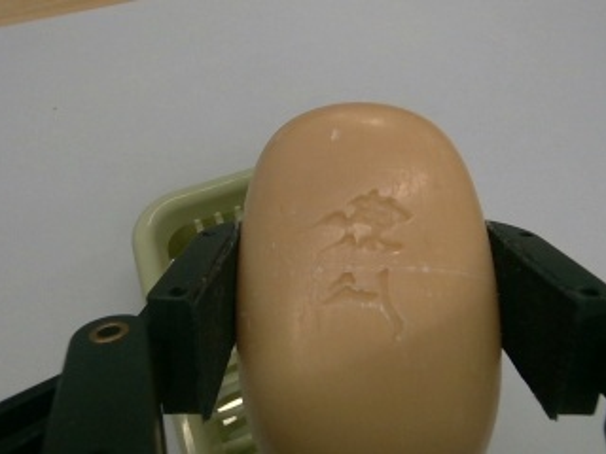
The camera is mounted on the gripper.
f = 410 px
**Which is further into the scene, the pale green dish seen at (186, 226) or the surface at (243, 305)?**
the pale green dish seen at (186, 226)

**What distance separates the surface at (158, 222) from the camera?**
about 16.4 cm

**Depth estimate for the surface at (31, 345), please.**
about 17.0 cm

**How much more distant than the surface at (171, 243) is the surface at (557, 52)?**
about 10.0 cm

